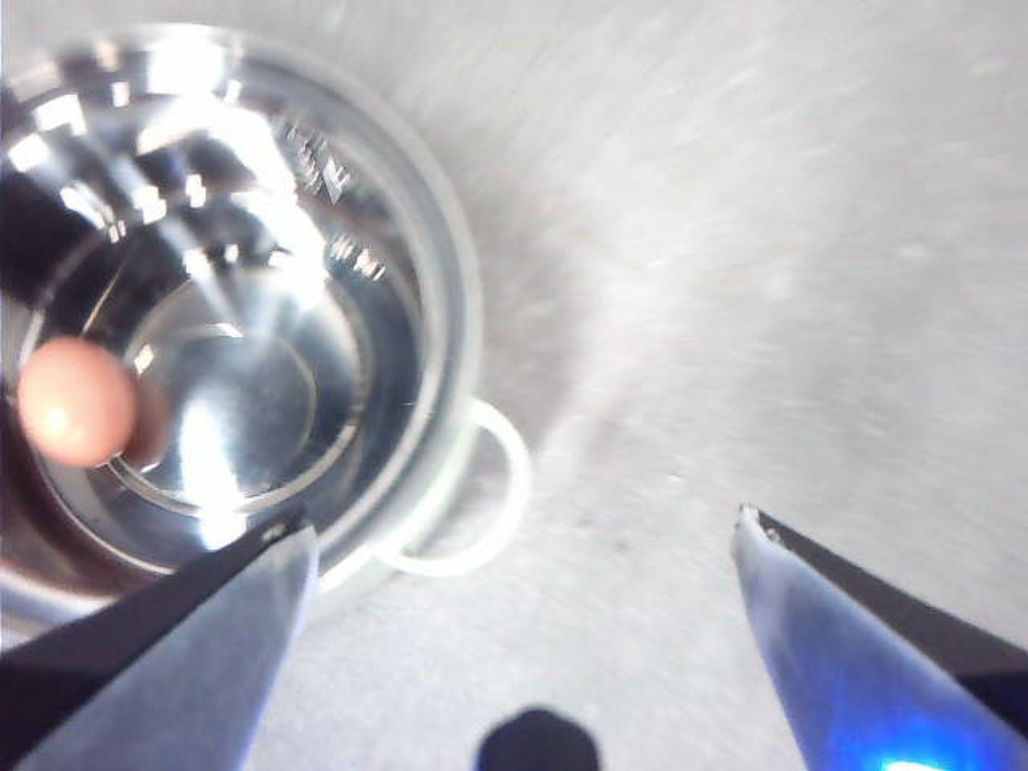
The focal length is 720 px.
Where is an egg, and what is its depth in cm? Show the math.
Position in the image: (76, 392)
Opposite edges: (60, 461), (93, 343)
Size in the image = √((93 − 60)² + (461 − 343)²) = 123 px
Physical size ≈ 5.8 cm
Depth = focal length × physical size ÷ size in the image = 720 × 5.8 ÷ 123 = 34.0 cm
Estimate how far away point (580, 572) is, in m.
0.40
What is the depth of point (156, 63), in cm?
28.1
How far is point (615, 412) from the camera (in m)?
0.42
